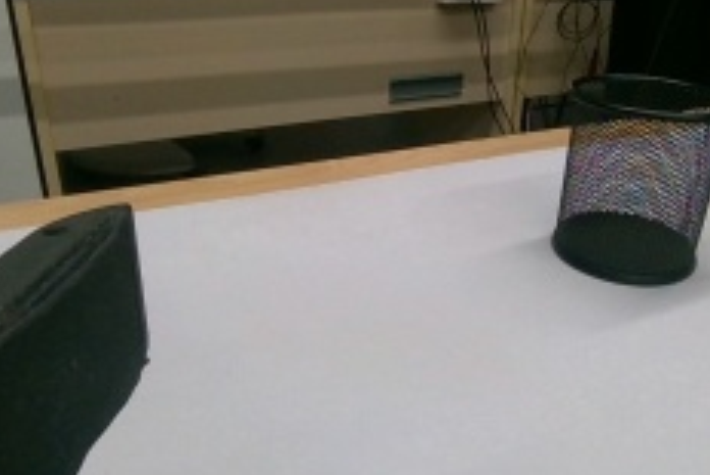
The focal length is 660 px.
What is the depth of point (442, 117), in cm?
205.9
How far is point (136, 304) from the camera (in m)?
0.09
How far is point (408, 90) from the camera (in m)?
1.69
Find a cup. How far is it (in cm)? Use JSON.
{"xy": [650, 121], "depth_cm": 32.5}
